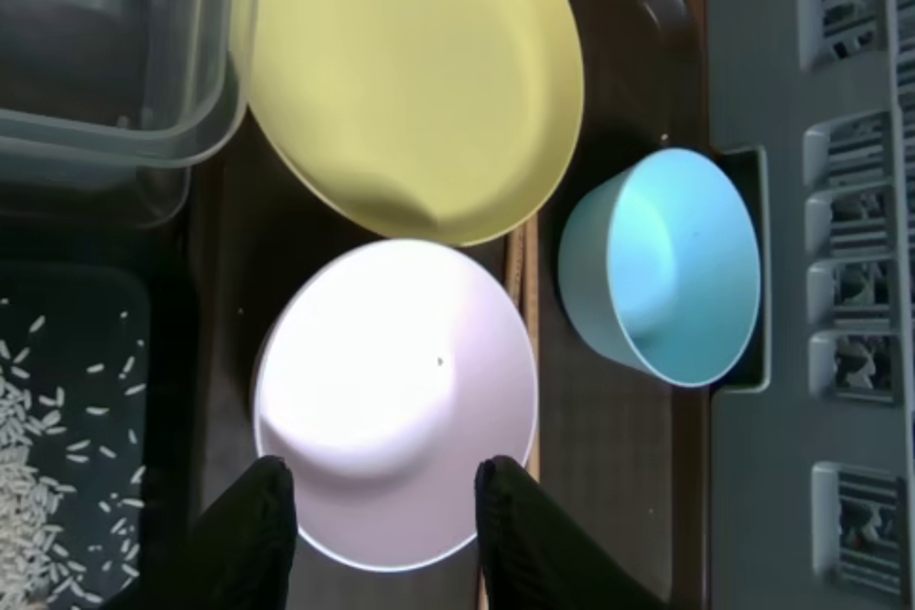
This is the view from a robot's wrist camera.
Prompt: Is the light blue bowl at x=661, y=248 left or right of the gripper, and by how much? Reply in plain English.
Response: The side-to-side move that centers the gripper on the light blue bowl at x=661, y=248 is 16 cm right.

Prompt: Is the dark brown serving tray at x=623, y=423 still farther away than 50 cm along the line the tool tip is pointing?
Response: No.

Prompt: Is the white bowl at x=397, y=376 still farther away than 9 cm along the line the tool tip is pointing?
Response: Yes.

Prompt: what depth is the light blue bowl at x=661, y=248 at
Reply in plain English.
Response: The light blue bowl at x=661, y=248 sits 36 cm from the camera.

Prompt: Check whether the end effector's approach axis comes within 4.2 cm of the white bowl at x=397, y=376.
Response: No.

Prompt: For alignment with the dark brown serving tray at x=623, y=423, what lateral step should the arm take? Reply in plain English.
Response: Laterally, the dark brown serving tray at x=623, y=423 lies away from the gripper tips by 13 cm right.

